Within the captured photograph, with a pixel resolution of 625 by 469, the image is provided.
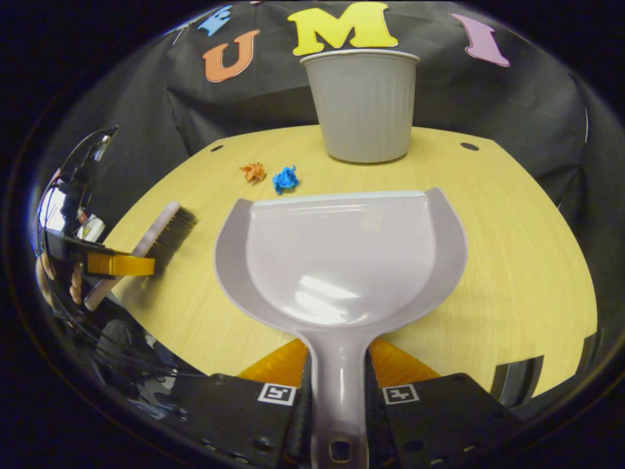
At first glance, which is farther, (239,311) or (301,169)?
(301,169)

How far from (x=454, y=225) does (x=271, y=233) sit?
0.517 feet

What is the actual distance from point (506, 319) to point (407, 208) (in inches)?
6.50

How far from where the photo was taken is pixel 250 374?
80 millimetres

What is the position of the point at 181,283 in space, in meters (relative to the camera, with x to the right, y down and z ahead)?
(-0.184, 0.071, 0.252)

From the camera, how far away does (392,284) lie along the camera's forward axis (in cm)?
15.3

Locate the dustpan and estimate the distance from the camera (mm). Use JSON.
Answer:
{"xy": [338, 260], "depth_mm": 173}

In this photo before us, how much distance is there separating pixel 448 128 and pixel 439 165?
1.202 feet

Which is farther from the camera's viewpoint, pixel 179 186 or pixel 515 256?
pixel 179 186

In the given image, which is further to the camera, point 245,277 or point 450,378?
point 245,277

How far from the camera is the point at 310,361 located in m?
0.097

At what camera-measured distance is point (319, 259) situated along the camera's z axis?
177 millimetres

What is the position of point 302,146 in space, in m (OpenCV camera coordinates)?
(-0.029, -0.252, 0.503)

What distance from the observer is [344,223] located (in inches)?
7.37

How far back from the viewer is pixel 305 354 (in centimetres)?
10.6

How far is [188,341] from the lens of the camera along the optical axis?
18.6 centimetres

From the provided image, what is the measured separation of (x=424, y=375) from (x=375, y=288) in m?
0.090

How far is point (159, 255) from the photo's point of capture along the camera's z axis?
0.297m
